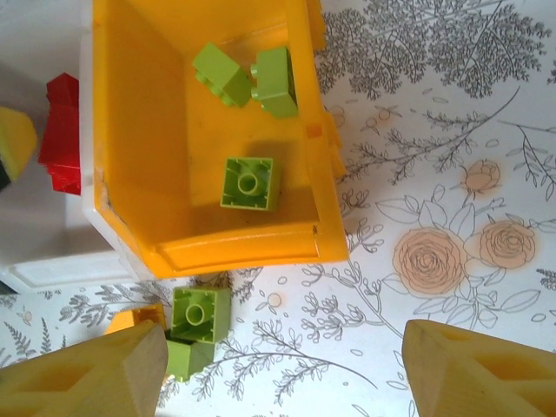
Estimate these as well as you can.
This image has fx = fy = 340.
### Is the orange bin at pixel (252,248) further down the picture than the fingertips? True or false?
false

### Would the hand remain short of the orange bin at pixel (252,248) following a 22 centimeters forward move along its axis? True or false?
false

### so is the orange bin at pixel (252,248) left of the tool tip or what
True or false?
true

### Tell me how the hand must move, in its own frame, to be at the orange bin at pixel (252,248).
left 1.6 centimeters, down 2.6 centimeters, forward 8.9 centimeters

